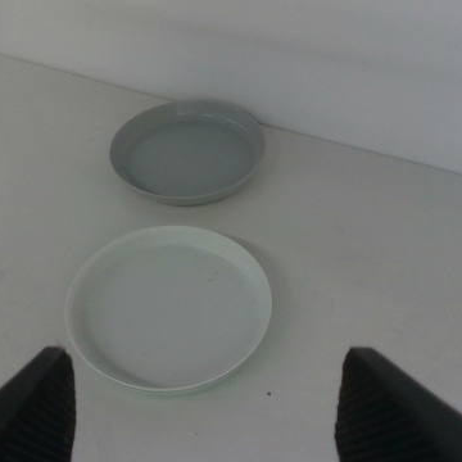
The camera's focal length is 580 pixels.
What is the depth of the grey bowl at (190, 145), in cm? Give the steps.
Physical span: about 18.0 cm
Edge pixels: (111, 152), (262, 152)
Apparent span = 262 - 111 = 151 px
Depth = focal length * physical span / apparent span = 580 * 18.0 / 151 = 69.1 cm
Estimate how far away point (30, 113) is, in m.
0.789
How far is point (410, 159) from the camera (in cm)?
66.5
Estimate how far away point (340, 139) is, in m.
0.695
